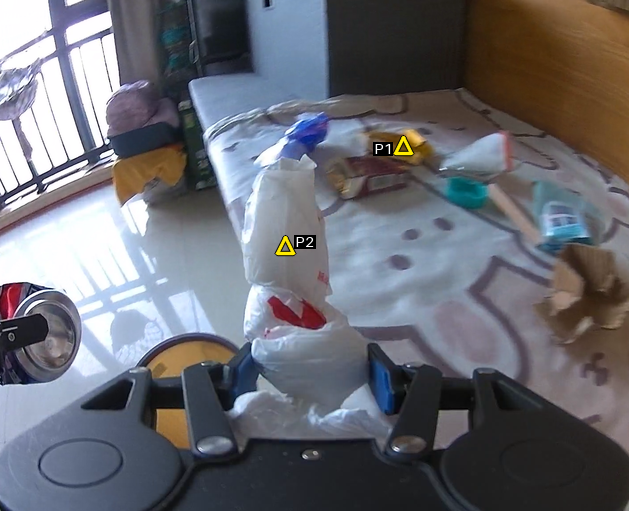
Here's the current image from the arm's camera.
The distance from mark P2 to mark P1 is 34 centimeters.
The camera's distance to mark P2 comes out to 14 centimeters.
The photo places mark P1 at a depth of 42 centimeters.
